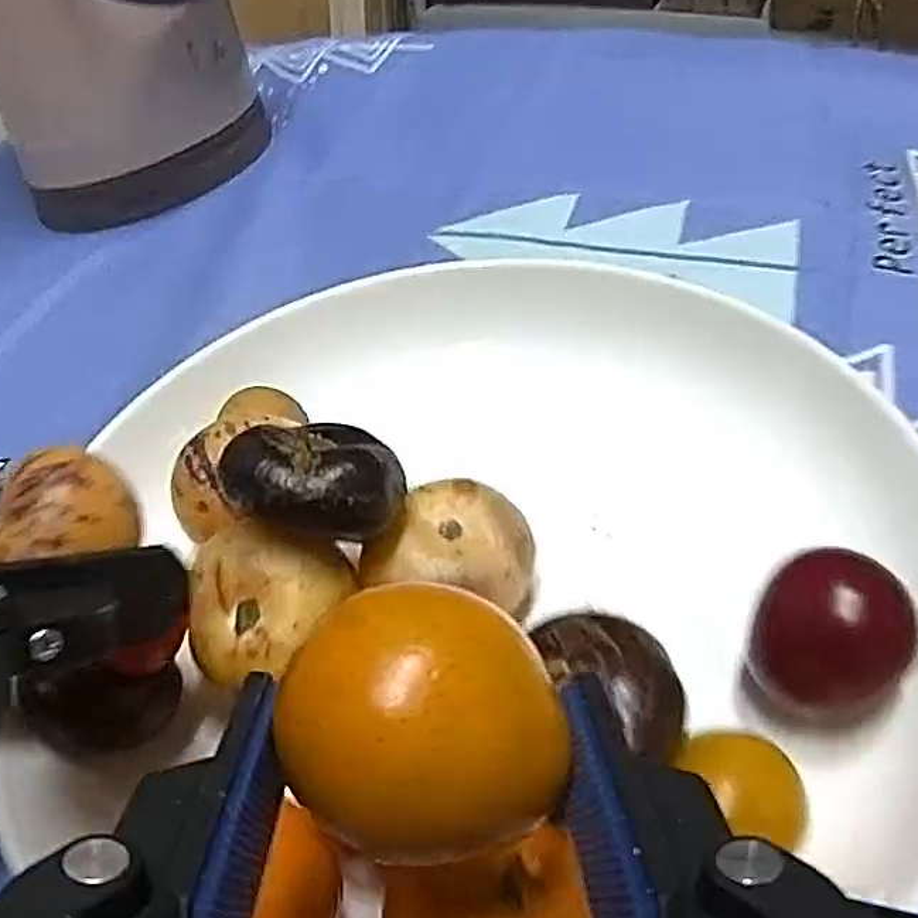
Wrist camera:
the depth move for the orange tomato at (419, 723) to reach the white plate at (671, 436), relative to the camera, is farther
Carrying the white plate at (671, 436) to the orange tomato at (419, 723) means a horizontal move to the left in the frame.
the on-screen vertical direction for getting the white plate at (671, 436) to the orange tomato at (419, 723) is down
